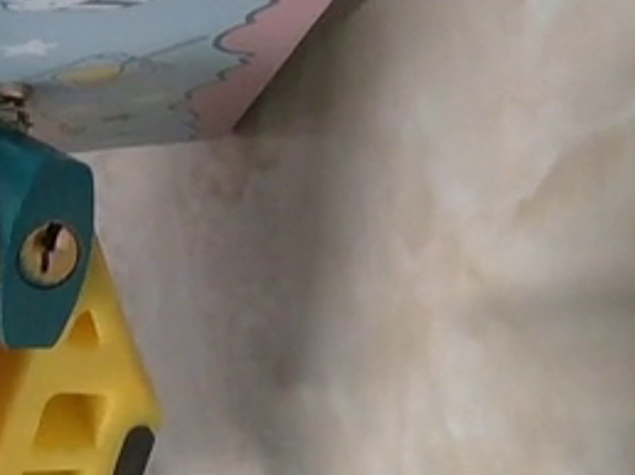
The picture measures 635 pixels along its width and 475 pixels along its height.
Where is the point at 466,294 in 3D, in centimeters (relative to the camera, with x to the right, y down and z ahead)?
(2.1, 0.8, 13.7)

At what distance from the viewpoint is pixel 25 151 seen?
0.122 m

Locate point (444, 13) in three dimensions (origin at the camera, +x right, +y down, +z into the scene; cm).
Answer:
(1.8, -3.1, 13.5)

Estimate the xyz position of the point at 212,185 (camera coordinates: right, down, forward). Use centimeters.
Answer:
(-2.6, -1.3, 23.8)

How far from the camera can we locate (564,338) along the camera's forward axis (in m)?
0.118

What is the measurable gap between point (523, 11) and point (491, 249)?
31 mm

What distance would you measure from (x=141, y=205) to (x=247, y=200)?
10.0cm

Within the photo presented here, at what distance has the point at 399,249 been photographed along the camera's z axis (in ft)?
0.505

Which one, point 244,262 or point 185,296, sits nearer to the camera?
point 244,262

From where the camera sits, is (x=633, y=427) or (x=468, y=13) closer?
(x=633, y=427)

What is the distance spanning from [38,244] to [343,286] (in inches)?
2.65

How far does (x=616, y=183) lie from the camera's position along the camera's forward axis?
0.352 feet

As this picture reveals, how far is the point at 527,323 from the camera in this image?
0.125 metres

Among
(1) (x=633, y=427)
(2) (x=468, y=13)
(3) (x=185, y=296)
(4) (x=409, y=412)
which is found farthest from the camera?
(3) (x=185, y=296)

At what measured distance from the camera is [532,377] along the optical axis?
125 mm

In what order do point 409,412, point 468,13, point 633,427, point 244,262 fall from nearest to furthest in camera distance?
point 633,427 → point 468,13 → point 409,412 → point 244,262

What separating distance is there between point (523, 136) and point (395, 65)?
1.34 inches

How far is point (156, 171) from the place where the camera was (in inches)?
11.31

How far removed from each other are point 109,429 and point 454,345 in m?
0.052

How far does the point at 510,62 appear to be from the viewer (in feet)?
0.402

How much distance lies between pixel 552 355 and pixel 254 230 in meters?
0.104

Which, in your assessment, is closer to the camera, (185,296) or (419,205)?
(419,205)

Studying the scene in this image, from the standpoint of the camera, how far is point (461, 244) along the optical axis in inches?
5.42
